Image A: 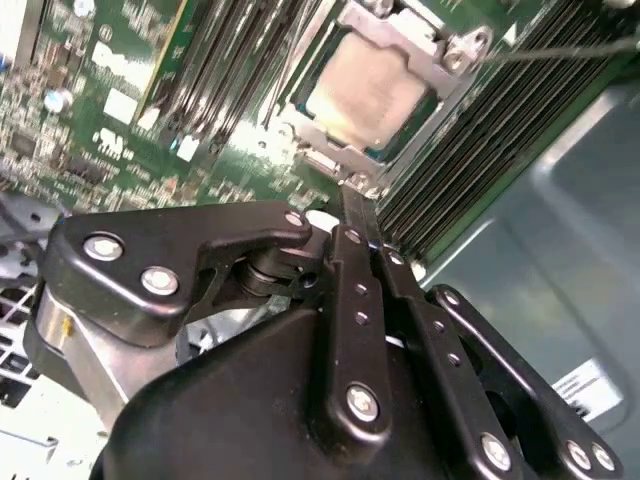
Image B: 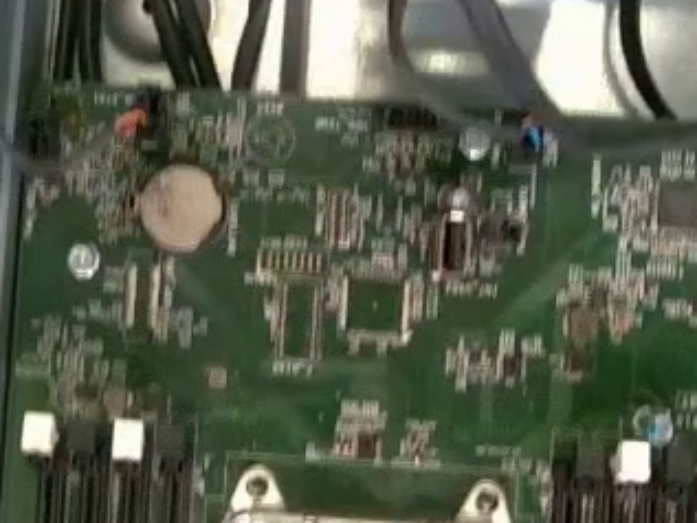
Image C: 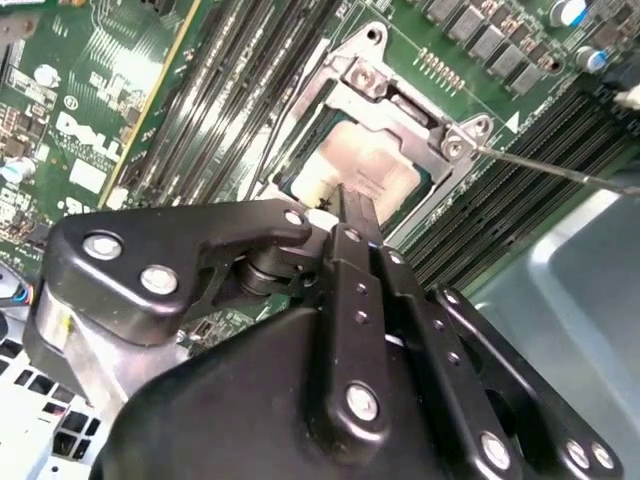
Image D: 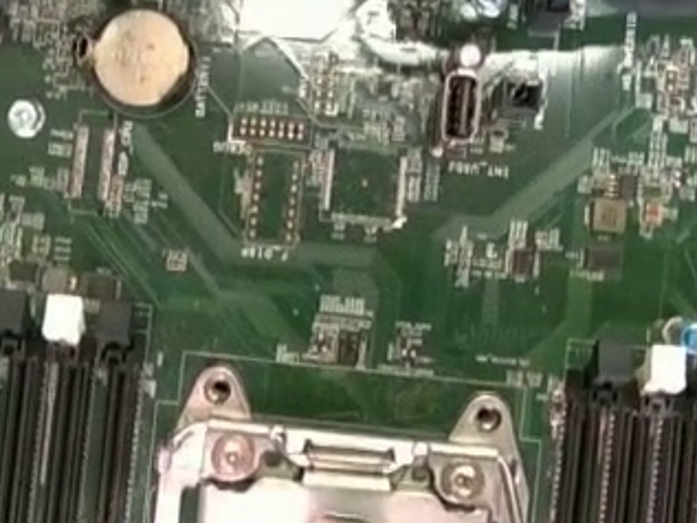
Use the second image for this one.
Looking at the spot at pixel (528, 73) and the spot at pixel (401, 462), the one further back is the spot at pixel (401, 462).
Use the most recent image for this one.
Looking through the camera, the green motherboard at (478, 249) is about 18.4 cm away.
